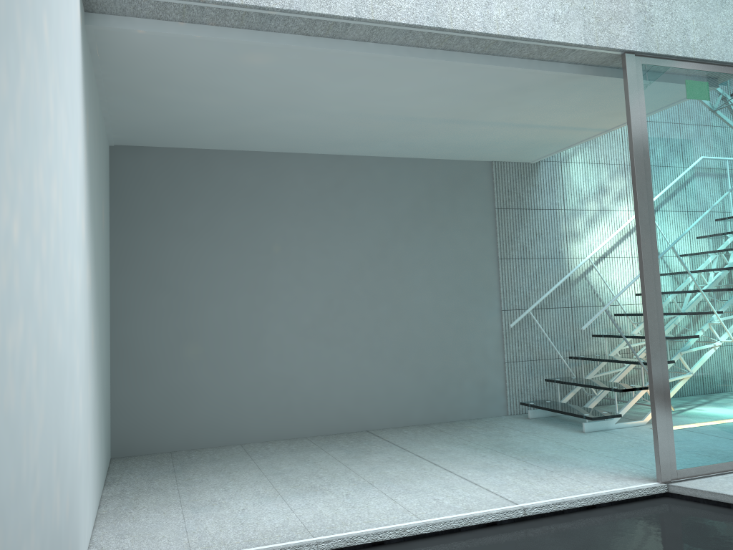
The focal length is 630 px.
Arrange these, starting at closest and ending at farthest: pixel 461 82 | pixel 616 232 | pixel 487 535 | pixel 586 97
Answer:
pixel 487 535 < pixel 461 82 < pixel 586 97 < pixel 616 232

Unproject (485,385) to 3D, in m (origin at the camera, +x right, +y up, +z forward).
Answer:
(0.91, -1.02, 4.87)

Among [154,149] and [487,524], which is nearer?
[487,524]

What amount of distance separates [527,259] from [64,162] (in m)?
3.96

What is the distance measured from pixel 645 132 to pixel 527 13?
0.82m

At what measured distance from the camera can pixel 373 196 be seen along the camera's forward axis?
4727 mm

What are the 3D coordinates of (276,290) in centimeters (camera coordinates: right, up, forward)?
(-63, -26, 442)

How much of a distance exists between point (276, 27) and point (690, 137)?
2103 millimetres

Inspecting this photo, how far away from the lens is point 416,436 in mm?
4236

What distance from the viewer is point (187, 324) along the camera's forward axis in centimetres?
420

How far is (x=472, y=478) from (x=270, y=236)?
2151 millimetres

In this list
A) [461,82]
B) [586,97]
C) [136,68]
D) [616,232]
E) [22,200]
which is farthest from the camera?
[616,232]

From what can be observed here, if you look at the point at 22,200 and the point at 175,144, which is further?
the point at 175,144

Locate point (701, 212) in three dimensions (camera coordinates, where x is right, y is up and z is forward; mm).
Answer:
(1670, 202, 3160)

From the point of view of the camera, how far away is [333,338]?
4515 mm

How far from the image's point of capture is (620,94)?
3584 mm

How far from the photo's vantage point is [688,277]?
3088mm

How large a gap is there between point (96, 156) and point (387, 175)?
2.26 meters

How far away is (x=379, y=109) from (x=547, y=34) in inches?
42.8

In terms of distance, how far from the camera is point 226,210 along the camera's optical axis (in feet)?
14.3

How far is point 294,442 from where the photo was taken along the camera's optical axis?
13.8ft

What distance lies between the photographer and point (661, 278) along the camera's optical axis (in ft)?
9.95

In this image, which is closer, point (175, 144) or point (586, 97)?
point (586, 97)
